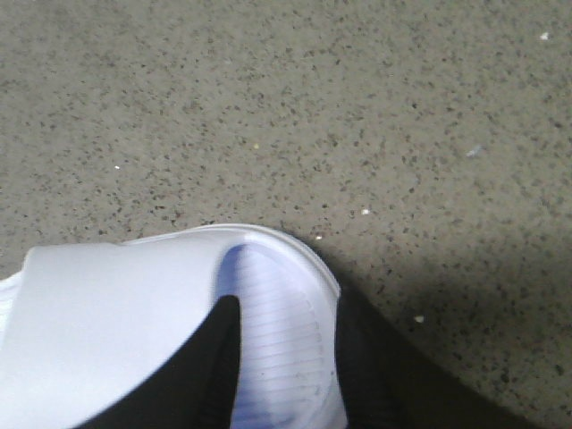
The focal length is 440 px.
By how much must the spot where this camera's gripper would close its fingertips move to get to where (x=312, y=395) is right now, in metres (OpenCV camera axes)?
(0.007, 0.035, 0.037)

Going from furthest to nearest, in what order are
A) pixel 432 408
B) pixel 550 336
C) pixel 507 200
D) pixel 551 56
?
1. pixel 551 56
2. pixel 507 200
3. pixel 550 336
4. pixel 432 408

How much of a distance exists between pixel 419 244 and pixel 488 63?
97 mm

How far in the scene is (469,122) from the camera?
0.202 meters

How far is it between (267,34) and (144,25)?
4.00 inches

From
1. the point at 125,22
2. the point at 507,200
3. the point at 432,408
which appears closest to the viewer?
the point at 432,408

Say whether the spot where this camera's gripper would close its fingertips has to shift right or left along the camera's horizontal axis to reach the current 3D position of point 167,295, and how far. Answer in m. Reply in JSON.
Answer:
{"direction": "left", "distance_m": 0.046}

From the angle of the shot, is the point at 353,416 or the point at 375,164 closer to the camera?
the point at 353,416

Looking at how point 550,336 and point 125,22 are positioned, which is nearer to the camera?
point 550,336

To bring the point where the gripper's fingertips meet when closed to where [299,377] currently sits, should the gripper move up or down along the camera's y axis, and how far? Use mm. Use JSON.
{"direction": "down", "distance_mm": 31}

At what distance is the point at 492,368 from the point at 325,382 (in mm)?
61

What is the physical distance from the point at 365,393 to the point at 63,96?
30.3cm

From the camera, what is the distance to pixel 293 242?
18.1cm

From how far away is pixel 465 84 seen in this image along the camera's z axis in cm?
21.1

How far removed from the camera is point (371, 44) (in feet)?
0.786

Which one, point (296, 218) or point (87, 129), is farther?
point (87, 129)

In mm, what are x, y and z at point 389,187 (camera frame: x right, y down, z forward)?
(46, -8, 201)

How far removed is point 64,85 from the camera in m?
0.311

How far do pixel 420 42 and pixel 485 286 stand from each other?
131 millimetres

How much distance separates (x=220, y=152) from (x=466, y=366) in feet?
0.516

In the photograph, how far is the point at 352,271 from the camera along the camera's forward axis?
7.48 inches

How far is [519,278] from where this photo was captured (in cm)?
16.8

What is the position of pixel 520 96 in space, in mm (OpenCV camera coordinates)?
(104, -49, 199)

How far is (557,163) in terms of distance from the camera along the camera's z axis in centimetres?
18.2

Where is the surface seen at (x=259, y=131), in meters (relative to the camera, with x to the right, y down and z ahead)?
(-0.016, -0.040, 0.239)

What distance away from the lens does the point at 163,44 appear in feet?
0.972

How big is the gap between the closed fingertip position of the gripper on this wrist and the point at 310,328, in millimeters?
50
